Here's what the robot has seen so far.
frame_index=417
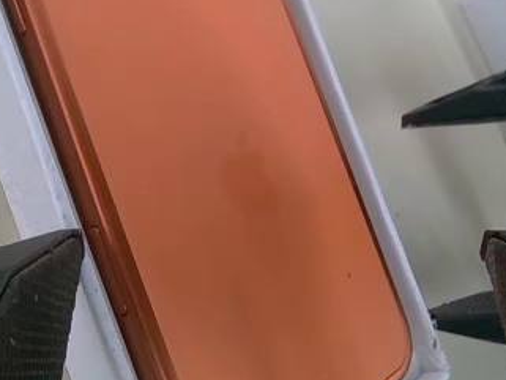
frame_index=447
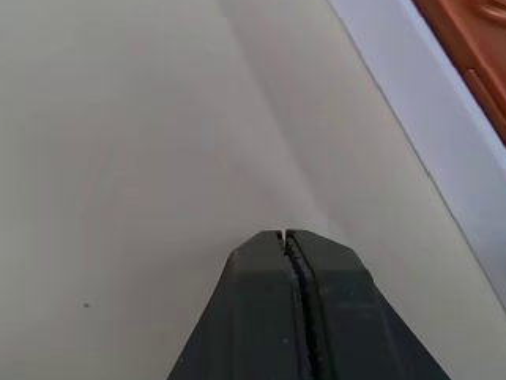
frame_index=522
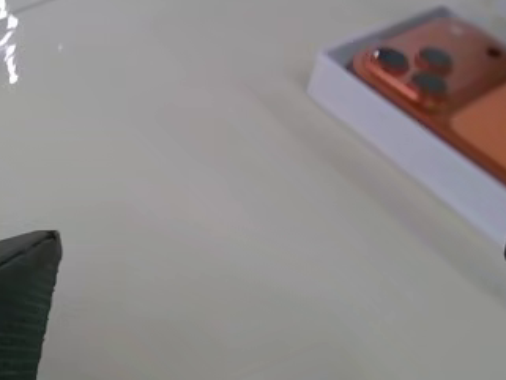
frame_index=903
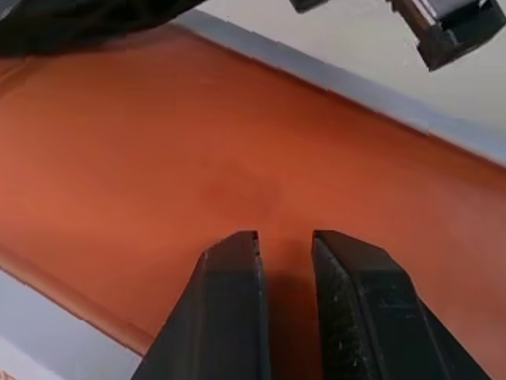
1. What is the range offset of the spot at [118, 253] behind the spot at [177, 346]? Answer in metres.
0.040 m.
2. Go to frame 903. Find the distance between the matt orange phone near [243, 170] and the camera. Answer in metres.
Looks like 0.124 m.
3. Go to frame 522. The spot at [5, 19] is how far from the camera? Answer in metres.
The camera is 0.264 m from the spot at [5, 19].
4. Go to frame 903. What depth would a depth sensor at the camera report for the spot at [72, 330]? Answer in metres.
0.099 m.
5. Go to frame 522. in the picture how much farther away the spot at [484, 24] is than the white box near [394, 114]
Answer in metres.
Around 0.107 m, I think.
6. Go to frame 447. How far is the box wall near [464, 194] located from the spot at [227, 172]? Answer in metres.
About 0.042 m.
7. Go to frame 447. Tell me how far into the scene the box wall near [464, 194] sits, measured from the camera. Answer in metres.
It's 0.112 m away.
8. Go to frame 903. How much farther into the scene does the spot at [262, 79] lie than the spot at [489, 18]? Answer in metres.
My estimate is 0.034 m.
